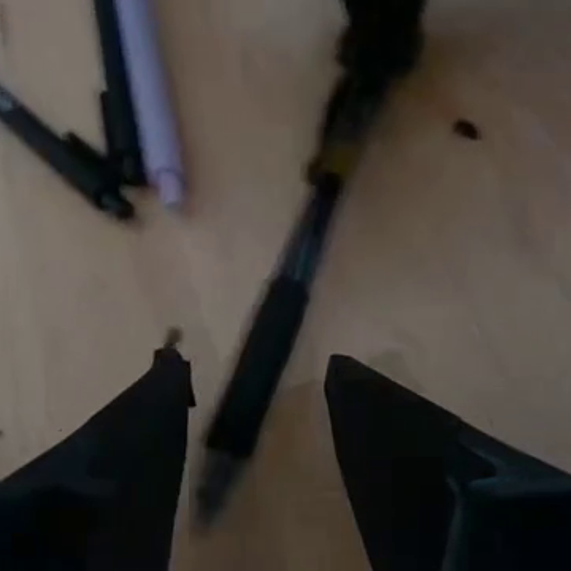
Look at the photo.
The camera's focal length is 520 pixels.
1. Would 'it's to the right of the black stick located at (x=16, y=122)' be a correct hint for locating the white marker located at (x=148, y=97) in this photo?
yes
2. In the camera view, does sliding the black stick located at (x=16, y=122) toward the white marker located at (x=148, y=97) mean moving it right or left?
right
